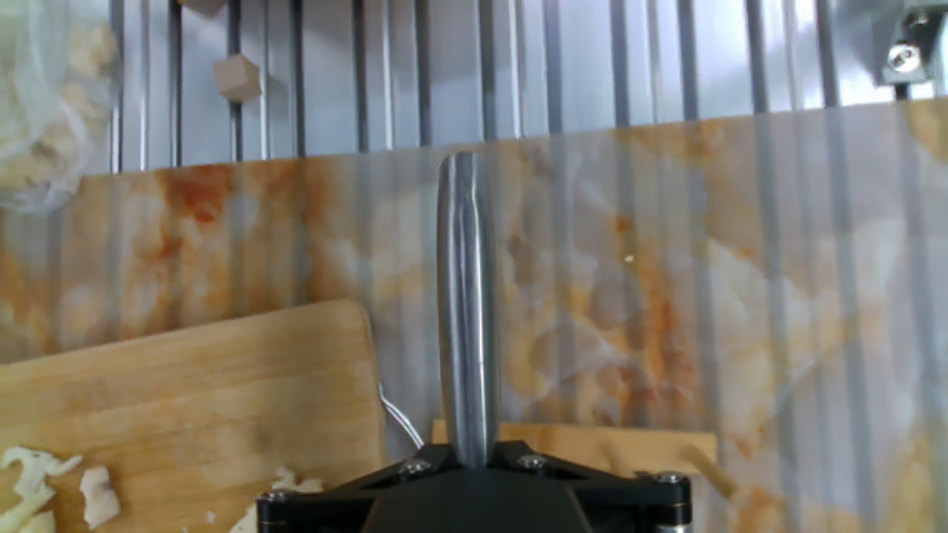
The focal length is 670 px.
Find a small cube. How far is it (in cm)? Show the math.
Location: (234, 71)
Opposite edges: (218, 83), (258, 72)
Span in pixels = √((258 - 218)² + (83 - 72)²) = 41 px
Real span ≈ 2.5 cm
Distance from the camera = focal length · real span / span in pixels = 670 · 2.5 / 41 = 40.9 cm
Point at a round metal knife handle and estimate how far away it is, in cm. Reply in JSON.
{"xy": [468, 438], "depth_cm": 14.8}
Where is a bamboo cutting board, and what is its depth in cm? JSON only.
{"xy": [209, 404], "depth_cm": 39.4}
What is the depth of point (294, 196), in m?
0.418
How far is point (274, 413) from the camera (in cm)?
39.1
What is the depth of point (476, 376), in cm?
14.9
